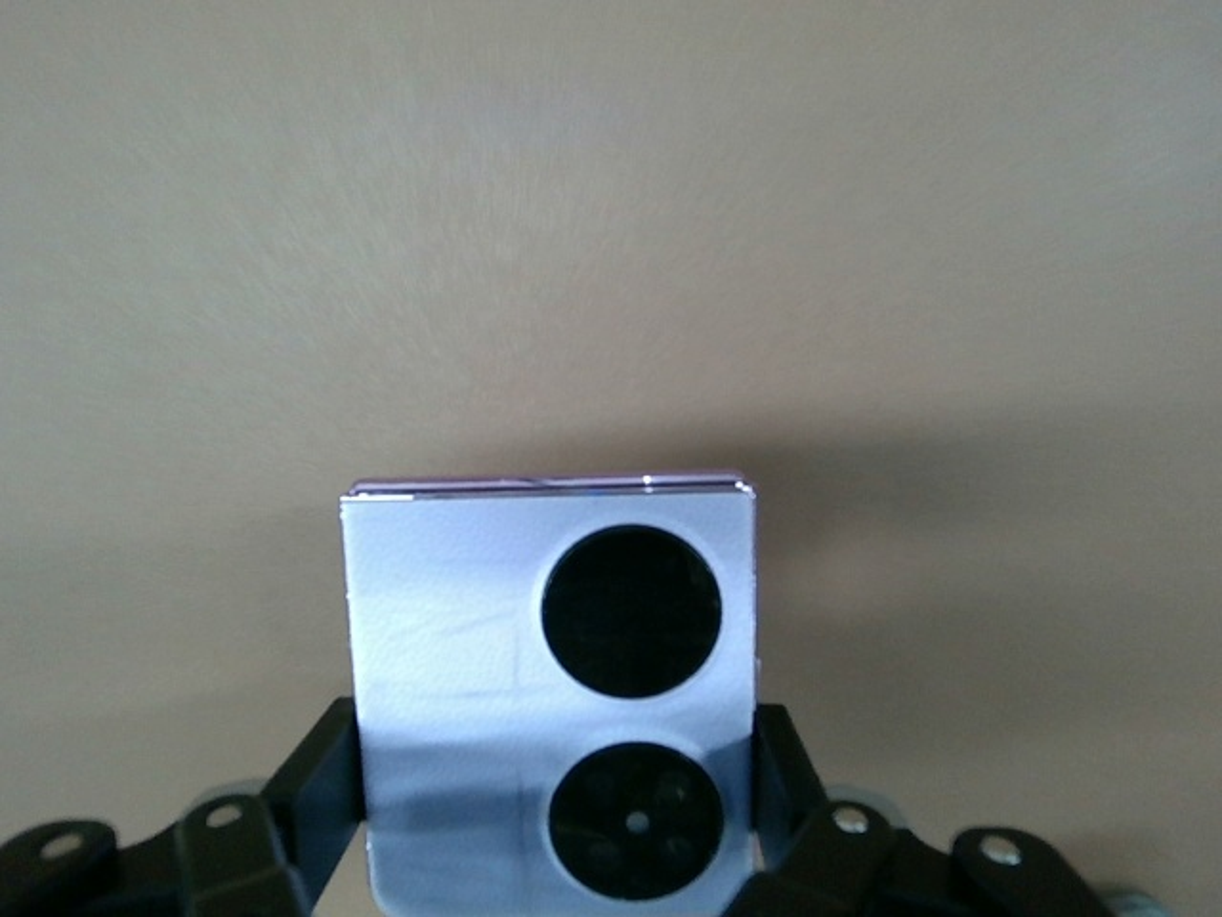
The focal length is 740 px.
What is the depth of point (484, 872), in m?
0.140
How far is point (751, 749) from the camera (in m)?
0.139
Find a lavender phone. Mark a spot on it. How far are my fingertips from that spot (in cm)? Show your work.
Where the fingertips would meet: pixel (567, 730), depth ≈ 16.4 cm
Lavender phone: pixel (550, 631), depth ≈ 13.5 cm
Forward = object depth − fingertip depth = 13.5 − 16.4 = -2.9 cm
Right of the fingertips ≈ -0.1 cm
Down from the fingertips ≈ -2.9 cm
Distance = √(forward² + right² + down²) = √((-2.9)² + (-0.1)² + (-2.9)²) = 4.1 cm
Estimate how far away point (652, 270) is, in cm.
18.2
